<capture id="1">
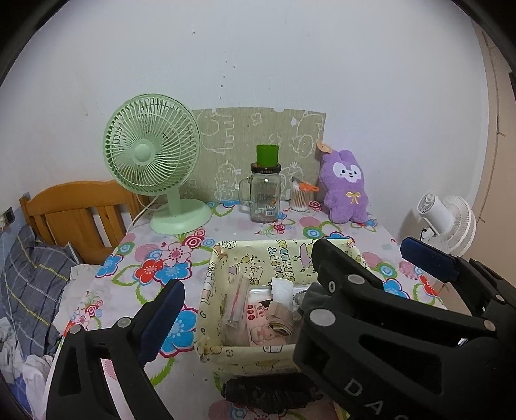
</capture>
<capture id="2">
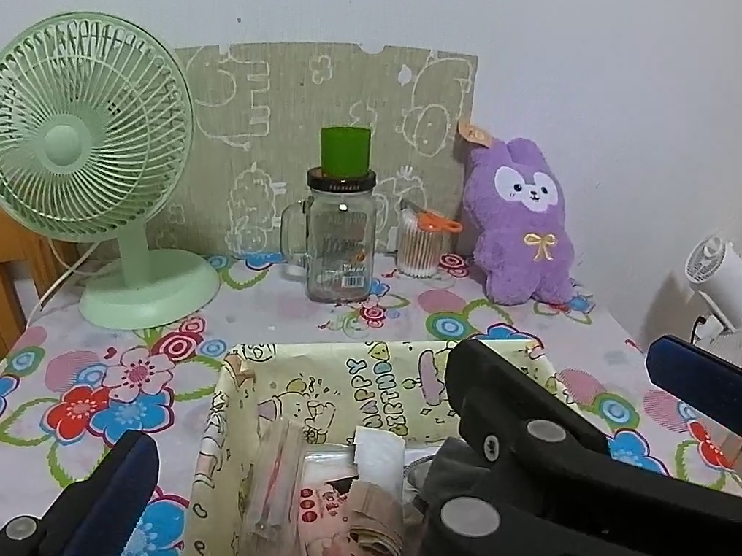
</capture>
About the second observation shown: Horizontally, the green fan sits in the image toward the left.
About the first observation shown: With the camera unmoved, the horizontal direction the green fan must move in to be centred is right.
